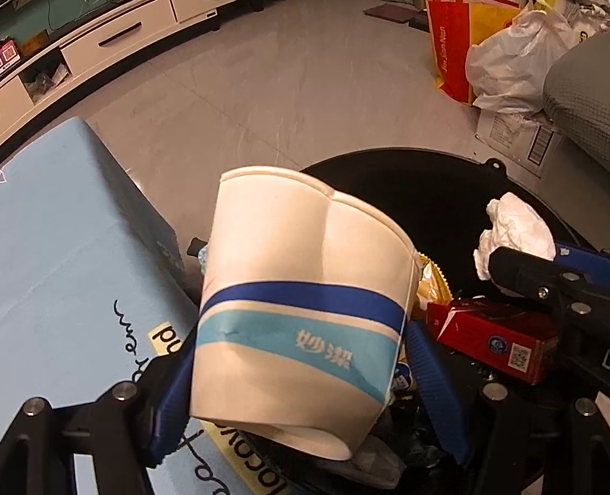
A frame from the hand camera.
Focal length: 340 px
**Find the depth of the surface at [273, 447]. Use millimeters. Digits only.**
127

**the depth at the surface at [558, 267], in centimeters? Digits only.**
10.5

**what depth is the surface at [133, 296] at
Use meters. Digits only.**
0.181

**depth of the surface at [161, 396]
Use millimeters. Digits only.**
74

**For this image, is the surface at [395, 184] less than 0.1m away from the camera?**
no

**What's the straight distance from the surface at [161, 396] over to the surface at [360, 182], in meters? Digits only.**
0.192

